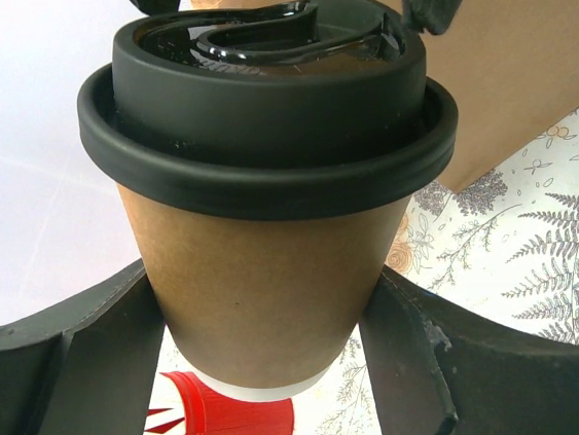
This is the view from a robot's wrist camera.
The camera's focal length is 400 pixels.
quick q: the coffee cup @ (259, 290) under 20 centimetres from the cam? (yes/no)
Yes.
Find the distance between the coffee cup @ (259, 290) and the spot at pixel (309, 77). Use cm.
4.6 centimetres.
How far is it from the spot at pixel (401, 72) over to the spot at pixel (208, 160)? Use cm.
3.9 centimetres.
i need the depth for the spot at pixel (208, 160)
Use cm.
7.4 centimetres.
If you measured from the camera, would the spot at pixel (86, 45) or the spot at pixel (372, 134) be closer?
The spot at pixel (372, 134).
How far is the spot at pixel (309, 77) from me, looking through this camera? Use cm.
6.8 centimetres.
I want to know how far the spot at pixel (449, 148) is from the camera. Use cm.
8.3 centimetres.
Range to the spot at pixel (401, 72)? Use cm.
7.5 centimetres.
